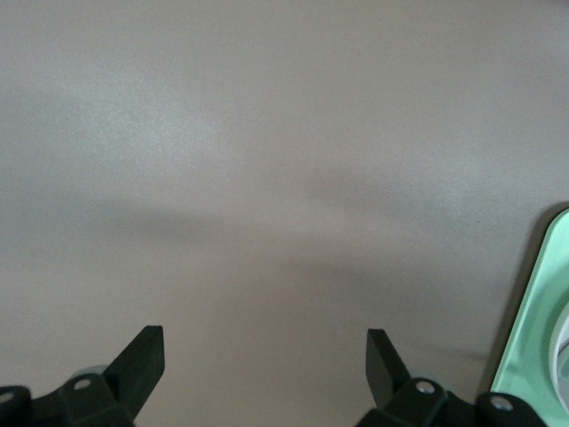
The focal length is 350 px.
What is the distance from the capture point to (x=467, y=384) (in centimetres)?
35.6

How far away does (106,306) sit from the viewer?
33.5cm

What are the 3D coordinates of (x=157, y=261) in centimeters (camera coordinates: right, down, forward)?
(-12.4, 4.3, 32.9)

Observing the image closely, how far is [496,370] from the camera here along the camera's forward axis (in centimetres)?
35.4

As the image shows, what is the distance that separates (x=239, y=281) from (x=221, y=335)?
59 millimetres

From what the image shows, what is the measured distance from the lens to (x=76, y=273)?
32.9cm

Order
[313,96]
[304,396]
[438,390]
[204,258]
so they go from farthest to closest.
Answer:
[304,396] → [204,258] → [313,96] → [438,390]

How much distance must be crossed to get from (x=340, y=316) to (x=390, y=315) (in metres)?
0.050

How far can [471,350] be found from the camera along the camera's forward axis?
34.9 centimetres

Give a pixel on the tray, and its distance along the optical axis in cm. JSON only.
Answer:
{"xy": [538, 357], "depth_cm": 34.9}

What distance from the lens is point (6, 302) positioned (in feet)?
1.089

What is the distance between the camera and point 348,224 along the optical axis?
326mm

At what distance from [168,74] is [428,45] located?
230 mm

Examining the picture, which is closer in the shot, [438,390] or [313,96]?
[438,390]

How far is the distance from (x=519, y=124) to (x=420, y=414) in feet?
1.038

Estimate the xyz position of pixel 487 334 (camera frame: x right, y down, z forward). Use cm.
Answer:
(20.4, 11.9, 34.7)

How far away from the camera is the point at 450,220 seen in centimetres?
32.7

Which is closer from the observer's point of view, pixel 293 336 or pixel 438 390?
pixel 438 390
